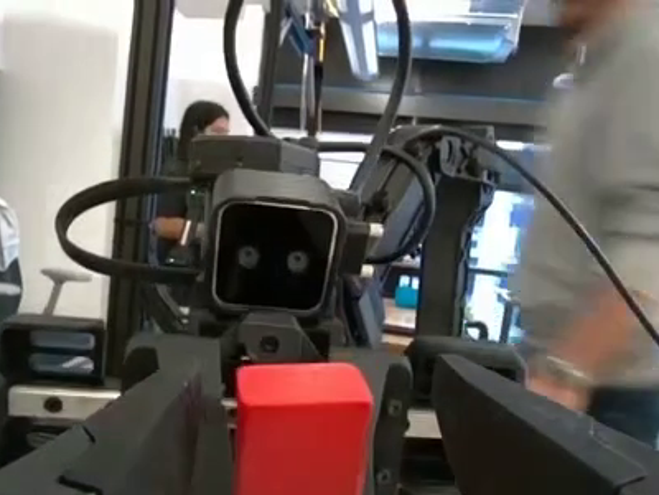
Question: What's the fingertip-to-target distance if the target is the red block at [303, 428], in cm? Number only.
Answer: 1.8

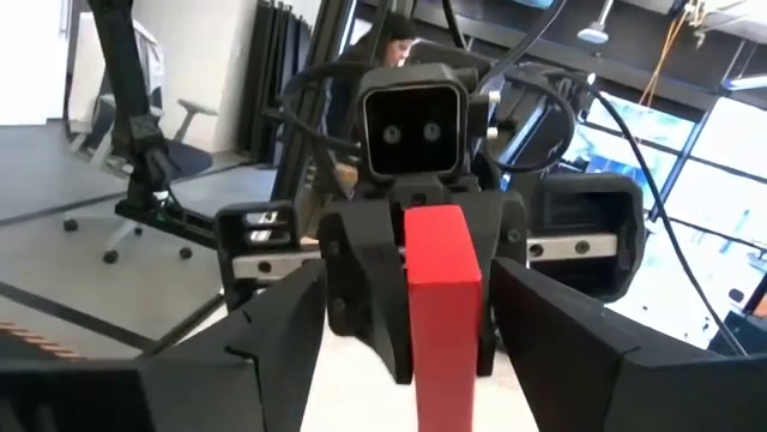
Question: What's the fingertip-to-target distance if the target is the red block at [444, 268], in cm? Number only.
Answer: 2.0

